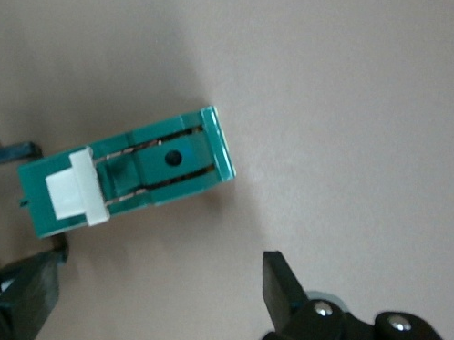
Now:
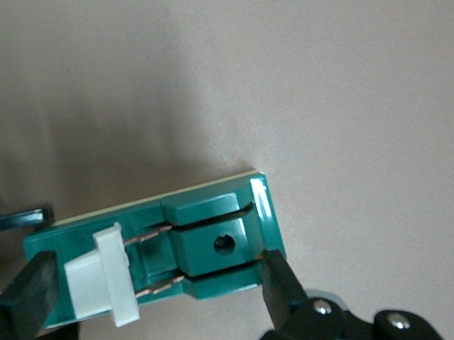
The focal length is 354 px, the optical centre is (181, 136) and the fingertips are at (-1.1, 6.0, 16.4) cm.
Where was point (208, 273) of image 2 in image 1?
[161, 183]
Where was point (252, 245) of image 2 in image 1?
[197, 157]
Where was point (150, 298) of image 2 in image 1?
[121, 209]
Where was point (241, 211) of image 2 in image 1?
[188, 131]
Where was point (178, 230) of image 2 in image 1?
[136, 149]
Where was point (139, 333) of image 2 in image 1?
[119, 247]
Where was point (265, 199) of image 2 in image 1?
[214, 125]
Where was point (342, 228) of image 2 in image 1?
[290, 154]
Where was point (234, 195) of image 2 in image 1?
[181, 116]
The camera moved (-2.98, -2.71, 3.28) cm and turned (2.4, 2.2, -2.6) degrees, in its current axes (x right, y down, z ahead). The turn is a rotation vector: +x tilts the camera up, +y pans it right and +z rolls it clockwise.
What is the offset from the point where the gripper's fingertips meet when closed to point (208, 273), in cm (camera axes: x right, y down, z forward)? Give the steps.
Same point in image 1: (161, 183)
Lens distortion: small
Corrected for the turn = (161, 183) rotated by (-2.4, -2.2, 2.6) degrees = (145, 197)
Disparity in y = 197 - 273 = -76 px
Pixels from centre = 197 - 136 = 61 px
Depth = (focal length · move down - pixels from centre · move ahead) / disparity = (354 · (-2.71) - 61 · 3.28) / (-76) = (-959.34 - 200.08) / (-76) = -1159.42 / (-76) = 15.3 cm
Right of the camera = (x - centre x) · depth / focal length = (208 - 181) · 15.3 / 354 = 1.2 cm
Down from the camera = (y - centre y) · depth / focal length = (273 - 136) · 15.3 / 354 = 5.9 cm
Offset = (right, down, depth) - fingertips = (1.2, 5.9, 15.3) - (-1.1, 6.0, 16.4) = (2.3, -0.1, -1.1) cm
Between the fingers? maybe
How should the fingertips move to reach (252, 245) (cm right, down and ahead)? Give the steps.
Same point in image 1: (197, 157)
Lens distortion: small
Corrected for the turn = (197, 157) rotated by (-2.4, -2.2, 2.6) degrees = (182, 172)
Disparity in y = 172 - 245 = -73 px
Pixels from centre = 172 - 136 = 36 px
Depth = (focal length · move down - pixels from centre · move ahead) / disparity = (354 · (-2.71) - 36 · 3.28) / (-73) = (-959.34 - 118.08) / (-73) = -1077.42 / (-73) = 14.8 cm
Right of the camera = (x - centre x) · depth / focal length = (252 - 181) · 14.8 / 354 = 3.0 cm
Down from the camera = (y - centre y) · depth / focal length = (245 - 136) · 14.8 / 354 = 4.6 cm
Offset = (right, down, depth) - fingertips = (3.0, 4.6, 14.8) - (-1.1, 6.0, 16.4) = (4.1, -1.4, -1.6) cm
Between the fingers? maybe
